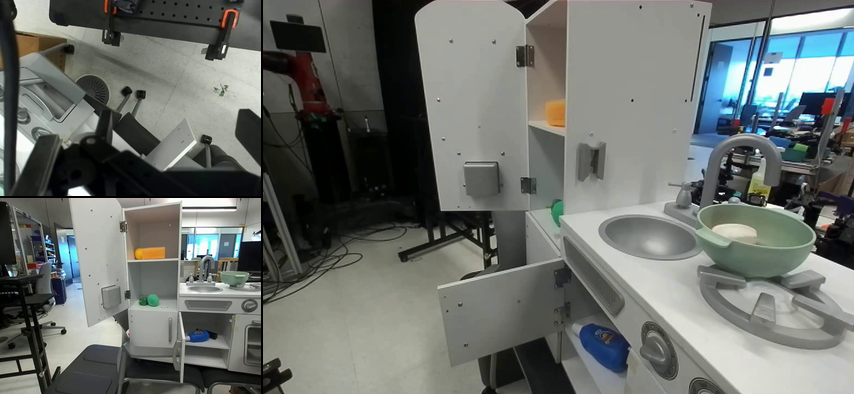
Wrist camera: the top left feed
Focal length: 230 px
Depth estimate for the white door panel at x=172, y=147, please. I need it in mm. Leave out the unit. 638
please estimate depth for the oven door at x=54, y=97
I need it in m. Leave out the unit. 0.740
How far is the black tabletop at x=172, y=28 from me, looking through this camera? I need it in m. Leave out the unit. 0.539
